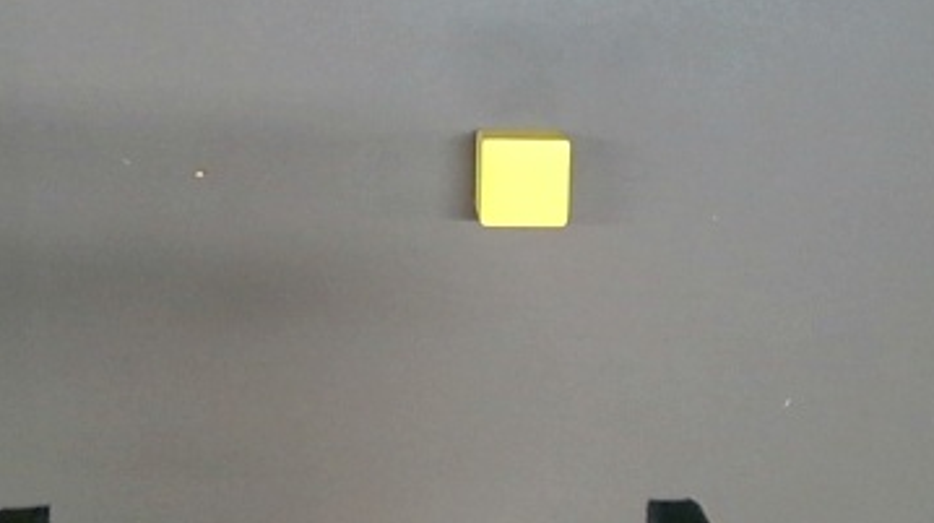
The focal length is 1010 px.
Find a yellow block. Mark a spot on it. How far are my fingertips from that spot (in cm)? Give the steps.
Where the fingertips would meet: at (351, 521), depth ≈ 16.4 cm
Yellow block: at (524, 165), depth ≈ 56.2 cm
Ahead = object depth - fingertip depth = 56.2 - 16.4 = 39.8 cm
Right of the fingertips ≈ 7.0 cm
Down from the fingertips ≈ -5.4 cm
Straight-line distance = sqrt(ahead^2 + right^2 + down^2) = sqrt(39.8^2 + 7.0^2 + (-5.4)^2) = 40.8 cm
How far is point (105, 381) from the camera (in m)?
0.630
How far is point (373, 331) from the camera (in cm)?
62.4
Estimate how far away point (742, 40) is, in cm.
59.5
